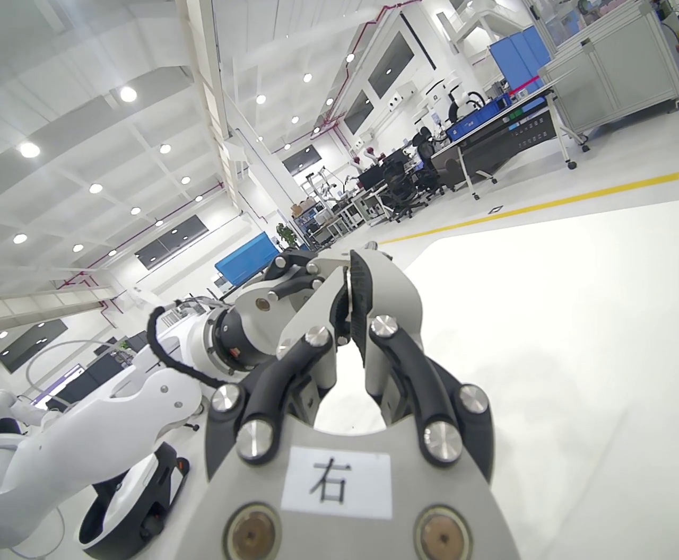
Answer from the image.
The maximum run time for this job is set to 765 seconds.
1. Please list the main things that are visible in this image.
A labelled gripper, white robotic equipment, a white surface, desks, office chairs, blue panels and ceiling lights are visible.
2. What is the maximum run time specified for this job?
765 seconds
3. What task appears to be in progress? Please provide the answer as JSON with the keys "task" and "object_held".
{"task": "unclear; the gripper is positioned over a white surface", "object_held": "none visible"}
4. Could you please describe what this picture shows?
The picture shows a tilted view past a grey and black robotic gripper over a white surface, with a bright, spacious laboratory or workshop in the background.
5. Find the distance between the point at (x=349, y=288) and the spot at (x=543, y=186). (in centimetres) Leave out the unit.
277
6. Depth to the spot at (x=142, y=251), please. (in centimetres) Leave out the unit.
583
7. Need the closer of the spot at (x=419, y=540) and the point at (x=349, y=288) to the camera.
spot at (x=419, y=540)
